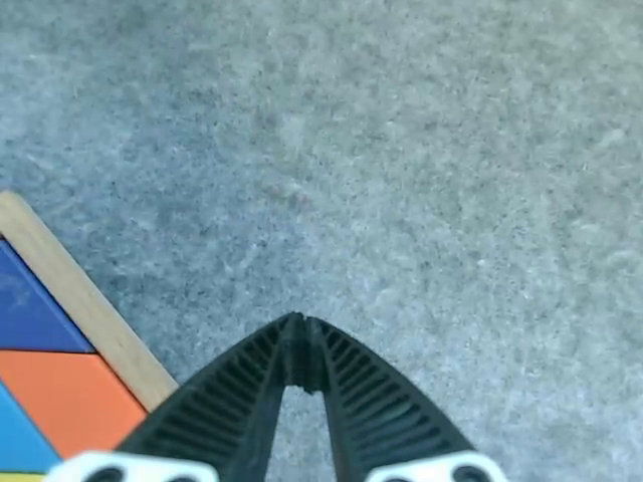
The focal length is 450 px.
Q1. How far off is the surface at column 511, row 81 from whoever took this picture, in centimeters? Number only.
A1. 18.4

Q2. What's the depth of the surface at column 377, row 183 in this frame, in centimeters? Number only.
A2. 17.0

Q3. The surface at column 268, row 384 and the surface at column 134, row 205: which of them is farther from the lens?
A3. surface at column 134, row 205

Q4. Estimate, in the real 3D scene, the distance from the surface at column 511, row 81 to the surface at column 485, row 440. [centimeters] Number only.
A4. 13.7

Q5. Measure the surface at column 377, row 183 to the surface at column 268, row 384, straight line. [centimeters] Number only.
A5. 9.3

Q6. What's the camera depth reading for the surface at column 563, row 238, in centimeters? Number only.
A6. 17.1

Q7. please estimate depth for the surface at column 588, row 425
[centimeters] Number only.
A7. 15.7

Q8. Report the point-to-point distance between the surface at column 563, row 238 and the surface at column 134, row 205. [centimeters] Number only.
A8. 15.7

